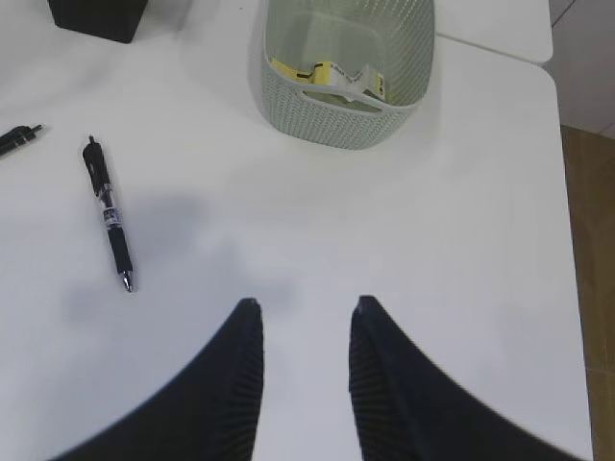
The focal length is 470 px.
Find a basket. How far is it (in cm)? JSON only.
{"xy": [347, 115], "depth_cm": 40.5}
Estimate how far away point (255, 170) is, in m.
0.44
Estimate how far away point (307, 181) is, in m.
0.45
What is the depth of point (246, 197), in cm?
43.0
